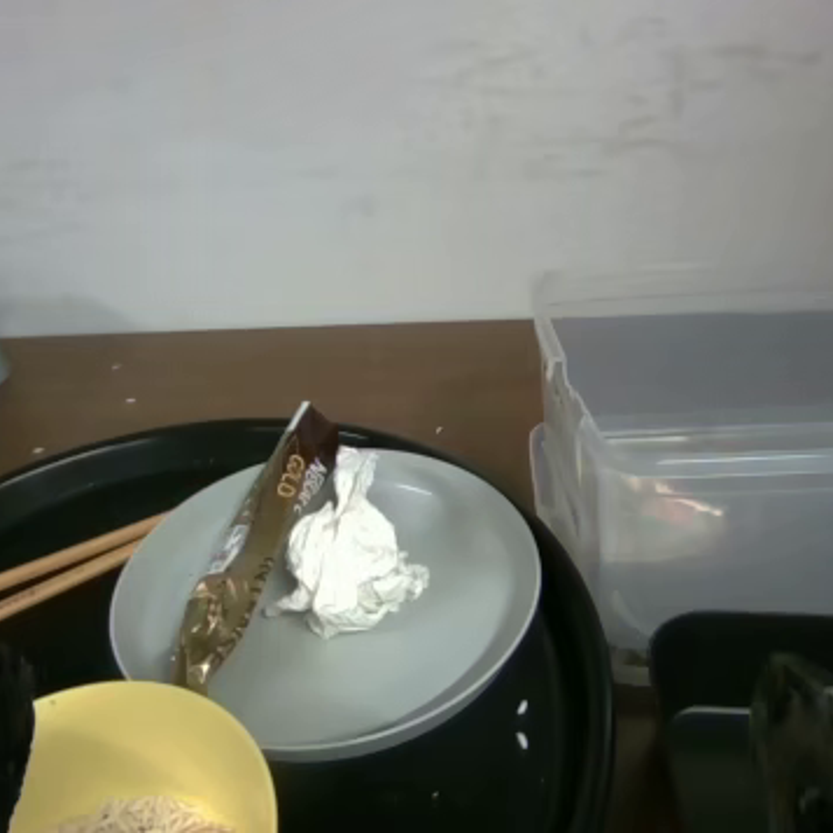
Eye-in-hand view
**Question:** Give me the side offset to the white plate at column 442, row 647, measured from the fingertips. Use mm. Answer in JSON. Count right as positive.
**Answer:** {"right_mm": 22}

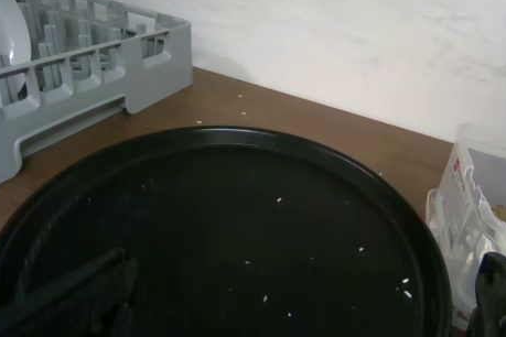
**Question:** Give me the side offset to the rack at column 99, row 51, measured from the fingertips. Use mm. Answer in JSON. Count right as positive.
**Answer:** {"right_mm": -239}

